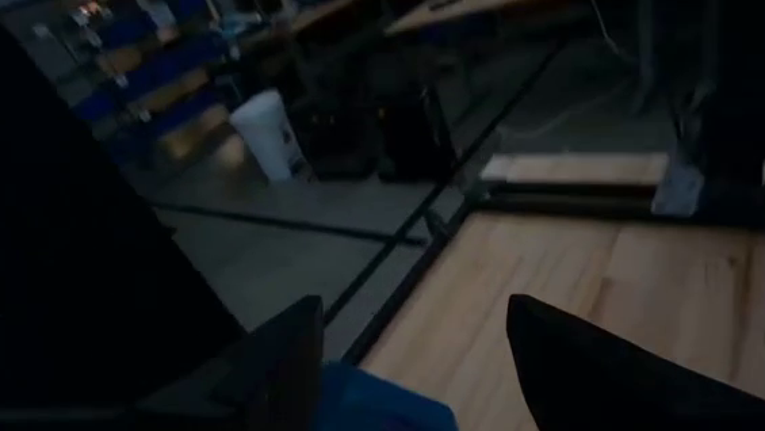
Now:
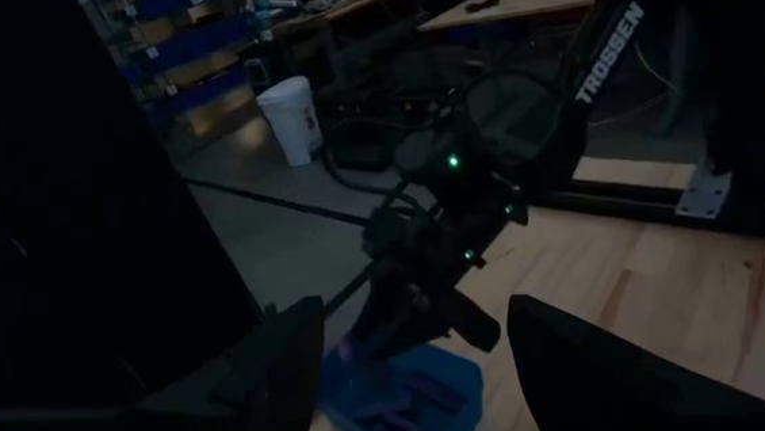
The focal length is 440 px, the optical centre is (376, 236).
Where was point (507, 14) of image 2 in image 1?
[472, 9]
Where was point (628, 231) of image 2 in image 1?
[606, 233]
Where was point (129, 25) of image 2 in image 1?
[95, 55]
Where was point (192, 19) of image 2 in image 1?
[161, 43]
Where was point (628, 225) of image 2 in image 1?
[605, 226]
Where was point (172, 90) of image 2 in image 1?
[146, 116]
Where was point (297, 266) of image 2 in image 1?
[285, 285]
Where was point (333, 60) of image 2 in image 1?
[303, 71]
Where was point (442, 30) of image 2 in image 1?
[410, 31]
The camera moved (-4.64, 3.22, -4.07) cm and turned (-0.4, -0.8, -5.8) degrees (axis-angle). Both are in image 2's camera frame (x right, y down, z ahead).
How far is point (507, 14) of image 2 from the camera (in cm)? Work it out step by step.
In image 1: (472, 9)
Lens distortion: small
Corrected for the turn = (472, 9) rotated by (0.4, 0.8, 5.8) degrees = (502, 16)
Shift in x = 502 - 507 = -5 px, too small to triangulate
Depth: about 257.2 cm
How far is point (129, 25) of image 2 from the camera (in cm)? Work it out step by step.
In image 1: (95, 55)
Lens distortion: small
Corrected for the turn = (95, 55) rotated by (0.4, 0.8, 5.8) degrees = (122, 26)
Shift in x = 122 - 129 = -7 px, too small to triangulate
Depth: about 444.8 cm
